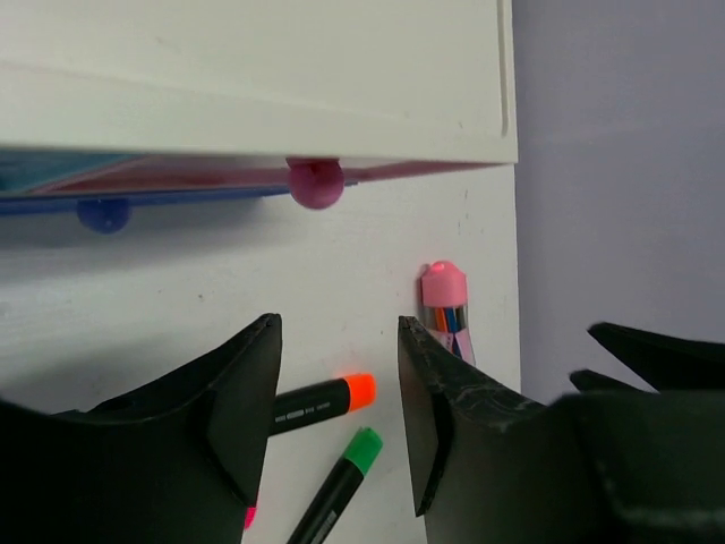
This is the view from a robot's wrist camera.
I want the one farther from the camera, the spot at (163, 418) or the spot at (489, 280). The spot at (489, 280) is the farther one.
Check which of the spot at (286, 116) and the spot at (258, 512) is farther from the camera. the spot at (258, 512)
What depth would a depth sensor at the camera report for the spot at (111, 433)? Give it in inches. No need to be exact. Estimated at 2 in.
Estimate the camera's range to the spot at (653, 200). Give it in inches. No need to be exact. Approximately 23 in.
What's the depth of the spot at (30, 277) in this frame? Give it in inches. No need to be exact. The camera is 7 in from the spot at (30, 277).
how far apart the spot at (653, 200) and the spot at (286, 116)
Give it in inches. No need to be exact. That's roughly 25 in.
